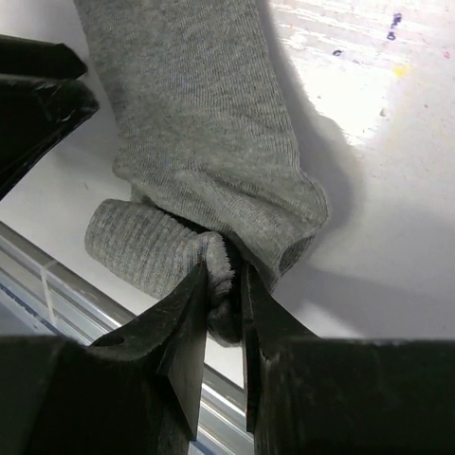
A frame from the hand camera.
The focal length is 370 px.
| the grey knitted sock forward separation from the fingertips along the tool axis | 25mm |
| the grey knitted sock lateral offset from jaws | left: 6mm |
